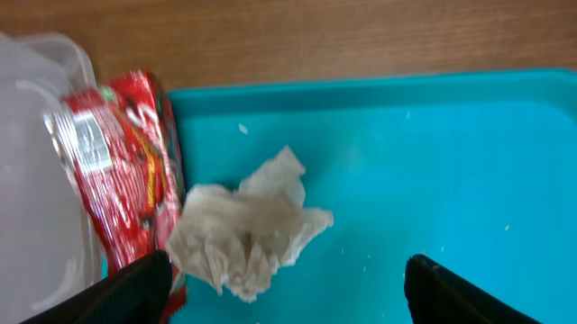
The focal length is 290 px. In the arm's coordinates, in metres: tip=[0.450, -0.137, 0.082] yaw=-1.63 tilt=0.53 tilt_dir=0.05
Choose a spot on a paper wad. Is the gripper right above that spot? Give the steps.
Paper wad: pixel (248, 229)
Where the gripper would land: (292, 240)
Gap right in the picture ≈ -0.020 m
Gap up in the picture ≈ 0.006 m
Picture right, in the arm's axes = (cos(yaw), sin(yaw)) = (cos(-1.63), sin(-1.63)) = (-0.059, -0.998)
Picture up, in the arm's axes = (-sin(yaw), cos(yaw)) = (0.998, -0.059)
Move = gap right · picture right + gap up · picture up = -0.020 · (-0.059, -0.998) + 0.006 · (0.998, -0.059) = (0.007, 0.020) m
Goal = tip + move = (0.450, -0.137) + (0.007, 0.020) = (0.457, -0.117) m
Distance to move = √(0.007² + 0.020²) = 0.021 m
Lined up (within 0.02 m)? 0.021 ≥ 0.02, so no
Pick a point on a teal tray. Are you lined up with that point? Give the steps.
Teal tray: pixel (433, 162)
Where the gripper would land: (292, 240)
Gap right in the picture ≈ 0.082 m
Gap up in the picture ≈ 0.040 m
Picture right, in the arm's axes = (cos(yaw), sin(yaw)) = (cos(-1.63), sin(-1.63)) = (-0.059, -0.998)
Picture up, in the arm's axes = (-sin(yaw), cos(yaw)) = (0.998, -0.059)
Move = gap right · picture right + gap up · picture up = 0.082 · (-0.059, -0.998) + 0.040 · (0.998, -0.059) = (0.035, -0.084) m
Goal = tip + move = (0.450, -0.137) + (0.035, -0.084) = (0.485, -0.221) m
Distance to move = √(0.035² + (-0.084)²) = 0.091 m
Lined up (within 0.02 m)? 0.091 ≥ 0.02, so no
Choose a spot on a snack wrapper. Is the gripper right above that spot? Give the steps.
Snack wrapper: pixel (126, 171)
Where the gripper would land: (292, 240)
Gap right in the picture ≈ -0.092 m
Gap up in the picture ≈ 0.033 m
Picture right, in the arm's axes = (cos(yaw), sin(yaw)) = (cos(-1.63), sin(-1.63)) = (-0.059, -0.998)
Picture up, in the arm's axes = (-sin(yaw), cos(yaw)) = (0.998, -0.059)
Move = gap right · picture right + gap up · picture up = -0.092 · (-0.059, -0.998) + 0.033 · (0.998, -0.059) = (0.038, 0.090) m
Goal = tip + move = (0.450, -0.137) + (0.038, 0.090) = (0.488, -0.047) m
Distance to move = √(0.038² + 0.090²) = 0.098 m
Lined up (within 0.02 m)? 0.098 ≥ 0.02, so no
